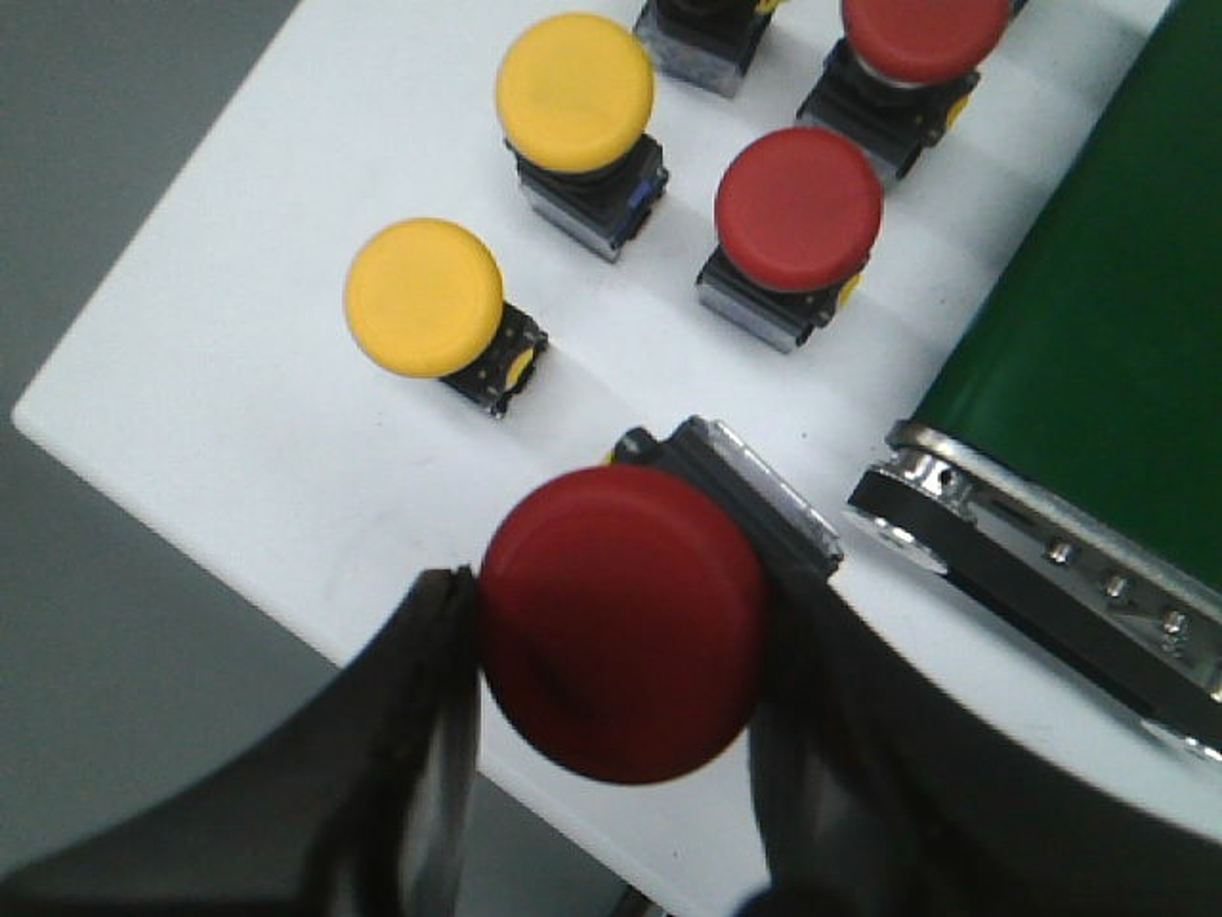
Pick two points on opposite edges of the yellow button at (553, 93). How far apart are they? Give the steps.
True span ≈ 3.7 cm
Endpoints: (497, 93), (652, 93)
Apparent span = 652 − 497 = 155 px
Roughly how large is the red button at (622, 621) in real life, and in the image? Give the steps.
True span ≈ 3.9 cm
Endpoints: (622, 467), (622, 782)
Apparent span = 782 − 467 = 315 px
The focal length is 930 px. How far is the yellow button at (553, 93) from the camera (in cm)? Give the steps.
Depth = focal length × true span / apparent span = 930 × 3.7 / 155 = 22.2 cm
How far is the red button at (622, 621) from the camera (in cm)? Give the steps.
Depth = focal length × true span / apparent span = 930 × 3.9 / 315 = 11.5 cm
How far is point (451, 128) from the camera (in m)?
0.306
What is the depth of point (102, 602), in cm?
106.8
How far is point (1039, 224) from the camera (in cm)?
22.4
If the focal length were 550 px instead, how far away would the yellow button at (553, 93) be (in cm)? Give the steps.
Depth = focal length × true span / apparent span = 550 × 3.7 / 155 = 13.1 cm
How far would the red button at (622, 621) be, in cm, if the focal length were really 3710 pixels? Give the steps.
Depth = focal length × true span / apparent span = 3710 × 3.9 / 315 = 45.9 cm
